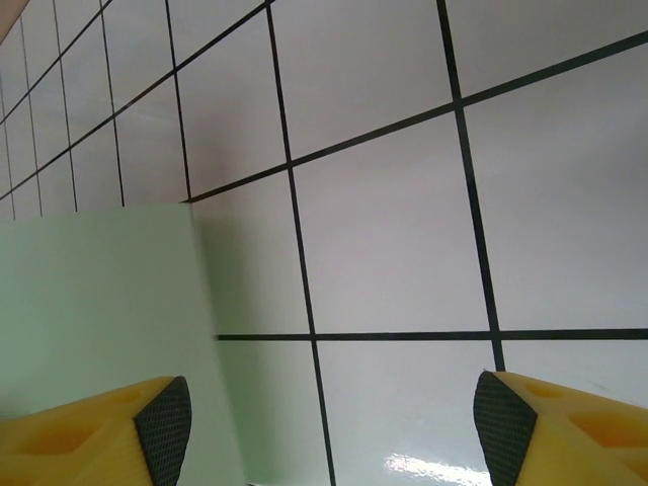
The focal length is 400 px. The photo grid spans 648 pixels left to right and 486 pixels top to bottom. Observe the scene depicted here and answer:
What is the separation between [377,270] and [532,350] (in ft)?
0.251

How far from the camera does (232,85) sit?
26.0 cm

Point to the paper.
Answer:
(92,305)

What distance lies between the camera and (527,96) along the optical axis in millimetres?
156

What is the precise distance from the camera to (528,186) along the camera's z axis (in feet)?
0.517

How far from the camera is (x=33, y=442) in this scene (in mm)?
65

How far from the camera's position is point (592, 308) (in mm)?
146

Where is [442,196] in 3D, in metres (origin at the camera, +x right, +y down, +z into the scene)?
(0.053, -0.023, 0.178)

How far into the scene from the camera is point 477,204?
17.0cm

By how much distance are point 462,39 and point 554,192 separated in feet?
0.250

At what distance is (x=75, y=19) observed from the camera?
1.304 feet

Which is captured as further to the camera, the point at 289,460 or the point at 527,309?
the point at 289,460

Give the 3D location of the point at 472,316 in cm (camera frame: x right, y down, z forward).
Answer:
(6.4, 3.0, 17.3)

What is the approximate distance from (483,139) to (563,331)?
0.083 meters

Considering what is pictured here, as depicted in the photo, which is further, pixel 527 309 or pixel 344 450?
pixel 344 450

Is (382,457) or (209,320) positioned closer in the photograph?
(382,457)

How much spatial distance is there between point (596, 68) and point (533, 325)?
0.321 ft

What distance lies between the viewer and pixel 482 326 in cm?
17.0
